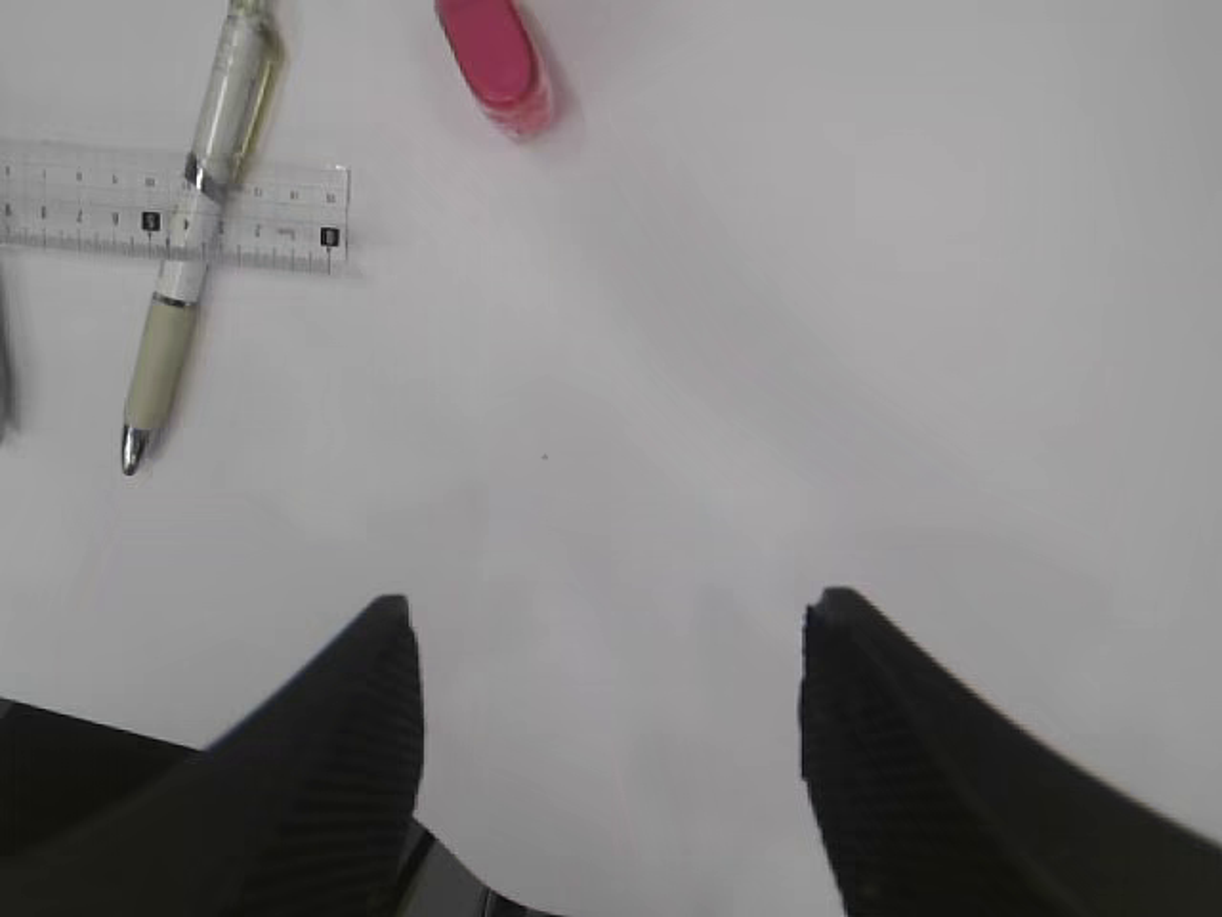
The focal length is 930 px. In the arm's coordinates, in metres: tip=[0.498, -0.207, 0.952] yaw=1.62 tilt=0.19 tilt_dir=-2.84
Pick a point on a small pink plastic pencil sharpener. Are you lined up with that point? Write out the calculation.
Small pink plastic pencil sharpener: pixel (503, 65)
Spot straight below the gripper: (620, 376)
Gap right in the image ~ -0.029 m
Gap up in the image ~ 0.083 m
Image right, in the arm's axes = (cos(yaw), sin(yaw)) = (cos(1.62), sin(1.62)) = (-0.049, 0.999)
Image up, in the arm's axes = (-sin(yaw), cos(yaw)) = (-0.999, -0.049)
Move = gap right * image right + gap up * image up = -0.029 * (-0.049, 0.999) + 0.083 * (-0.999, -0.049) = (-0.081, -0.033) m
Target = tip + move = (0.498, -0.207) + (-0.081, -0.033) = (0.417, -0.240) m
Distance to move = sqrt((-0.081)**2 + (-0.033)**2) = 0.087 m
Lined up (within 0.02 m)? 0.087 >= 0.02, so no
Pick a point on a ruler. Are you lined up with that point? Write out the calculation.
Ruler: pixel (73, 199)
Spot straight below the gripper: (620, 376)
Gap right in the image ~ -0.152 m
Gap up in the image ~ 0.050 m
Image right, in the arm's axes = (cos(yaw), sin(yaw)) = (cos(1.62), sin(1.62)) = (-0.049, 0.999)
Image up, in the arm's axes = (-sin(yaw), cos(yaw)) = (-0.999, -0.049)
Move = gap right * image right + gap up * image up = -0.152 * (-0.049, 0.999) + 0.050 * (-0.999, -0.049) = (-0.043, -0.154) m
Target = tip + move = (0.498, -0.207) + (-0.043, -0.154) = (0.455, -0.361) m
Distance to move = sqrt((-0.043)**2 + (-0.154)**2) = 0.160 m
Lined up (within 0.02 m)? 0.160 >= 0.02, so no
